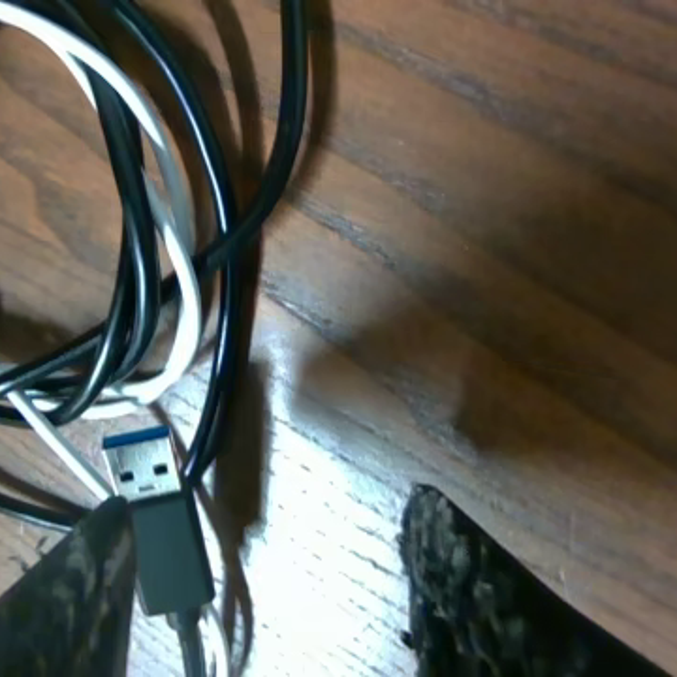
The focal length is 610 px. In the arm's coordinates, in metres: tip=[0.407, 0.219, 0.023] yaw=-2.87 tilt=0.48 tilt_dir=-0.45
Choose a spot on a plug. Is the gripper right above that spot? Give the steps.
Plug: at (175, 589)
Where the gripper would land: (310, 493)
Offset right in the picture ≈ -0.020 m
Offset up in the picture ≈ -0.014 m
Picture right, in the arm's axes = (cos(yaw), sin(yaw)) = (cos(-2.87), sin(-2.87)) = (-0.963, -0.268)
Picture up, in the arm's axes = (-sin(yaw), cos(yaw)) = (0.268, -0.963)
Move = offset right × picture right + offset up × picture up = -0.020 × (-0.963, -0.268) + (-0.014) × (0.268, -0.963) = (0.016, 0.019) m
Target = tip + move = (0.407, 0.219) + (0.016, 0.019) = (0.423, 0.238) m
Length of the move = √(0.016² + 0.019²) = 0.025 m
Lined up (within 0.02 m)? 0.025 ≥ 0.02, so no
